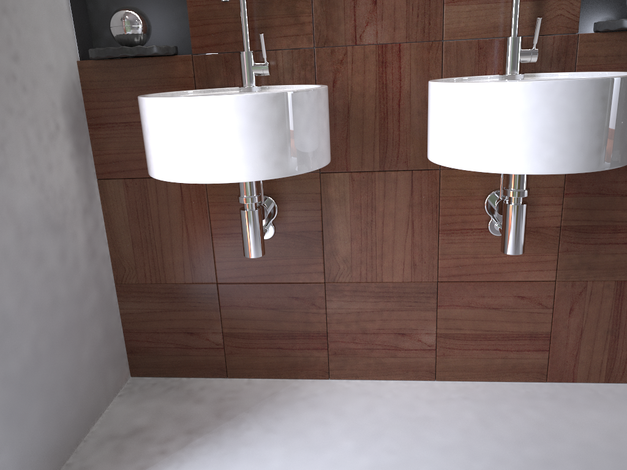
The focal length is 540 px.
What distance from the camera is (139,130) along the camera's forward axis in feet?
4.81

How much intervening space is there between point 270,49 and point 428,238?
65cm

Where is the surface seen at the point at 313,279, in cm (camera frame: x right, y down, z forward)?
(0, 13, 155)

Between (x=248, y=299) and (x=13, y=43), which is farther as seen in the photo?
(x=248, y=299)

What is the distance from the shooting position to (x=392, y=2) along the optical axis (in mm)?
1310

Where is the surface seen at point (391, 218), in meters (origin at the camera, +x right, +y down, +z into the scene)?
(0.21, -0.04, 1.47)

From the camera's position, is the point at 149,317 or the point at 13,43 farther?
the point at 149,317

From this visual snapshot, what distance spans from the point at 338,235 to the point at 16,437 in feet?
2.94

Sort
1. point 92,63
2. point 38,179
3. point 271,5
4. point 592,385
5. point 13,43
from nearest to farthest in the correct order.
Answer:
point 13,43, point 38,179, point 271,5, point 92,63, point 592,385

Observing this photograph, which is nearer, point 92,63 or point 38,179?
point 38,179

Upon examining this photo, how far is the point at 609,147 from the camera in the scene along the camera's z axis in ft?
3.25

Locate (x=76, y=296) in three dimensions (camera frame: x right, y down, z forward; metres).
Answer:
(-0.62, 0.16, 1.41)

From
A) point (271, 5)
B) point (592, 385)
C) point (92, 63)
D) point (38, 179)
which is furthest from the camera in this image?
point (592, 385)

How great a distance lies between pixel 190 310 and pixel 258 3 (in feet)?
2.87

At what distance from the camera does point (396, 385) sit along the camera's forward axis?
5.26 feet

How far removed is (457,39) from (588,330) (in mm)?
873

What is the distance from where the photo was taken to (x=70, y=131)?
139cm

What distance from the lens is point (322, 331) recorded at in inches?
62.9

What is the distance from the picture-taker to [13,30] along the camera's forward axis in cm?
118

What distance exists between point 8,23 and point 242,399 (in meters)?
1.11

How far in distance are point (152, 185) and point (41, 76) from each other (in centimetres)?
38

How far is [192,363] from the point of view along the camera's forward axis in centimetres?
168

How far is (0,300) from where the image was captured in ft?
3.69
